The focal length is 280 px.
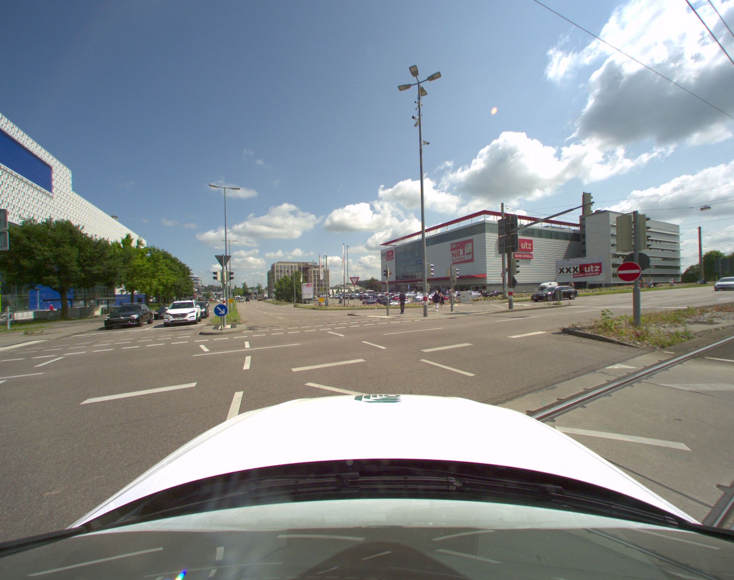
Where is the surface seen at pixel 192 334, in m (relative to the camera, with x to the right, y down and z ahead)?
(-8.18, 2.05, 13.44)

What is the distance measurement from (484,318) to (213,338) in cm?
1229

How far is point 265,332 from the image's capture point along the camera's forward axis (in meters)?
12.7

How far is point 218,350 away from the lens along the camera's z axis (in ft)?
28.6

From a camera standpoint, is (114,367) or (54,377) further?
(114,367)

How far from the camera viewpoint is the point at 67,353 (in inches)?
387

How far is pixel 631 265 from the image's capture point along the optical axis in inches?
323

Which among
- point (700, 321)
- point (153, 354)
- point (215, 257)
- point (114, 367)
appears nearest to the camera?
point (114, 367)

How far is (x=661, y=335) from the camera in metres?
6.78

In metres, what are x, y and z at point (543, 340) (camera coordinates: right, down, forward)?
(4.59, 1.30, 7.18)

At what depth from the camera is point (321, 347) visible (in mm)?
8181

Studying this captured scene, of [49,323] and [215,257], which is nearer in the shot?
[215,257]

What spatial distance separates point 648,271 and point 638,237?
3.67ft

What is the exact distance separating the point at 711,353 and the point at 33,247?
1741 inches

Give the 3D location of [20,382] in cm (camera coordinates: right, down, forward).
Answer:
(-724, 190, 608)

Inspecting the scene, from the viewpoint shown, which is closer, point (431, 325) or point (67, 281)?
point (431, 325)

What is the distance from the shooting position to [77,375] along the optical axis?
6.36 metres

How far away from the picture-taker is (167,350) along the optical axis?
9.13m

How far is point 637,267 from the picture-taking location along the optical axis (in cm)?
807

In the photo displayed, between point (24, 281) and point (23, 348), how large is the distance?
79.3 ft

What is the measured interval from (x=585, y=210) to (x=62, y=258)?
150 ft

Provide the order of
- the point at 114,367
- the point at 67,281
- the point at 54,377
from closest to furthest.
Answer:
the point at 54,377 → the point at 114,367 → the point at 67,281

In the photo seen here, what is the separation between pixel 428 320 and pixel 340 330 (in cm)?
466
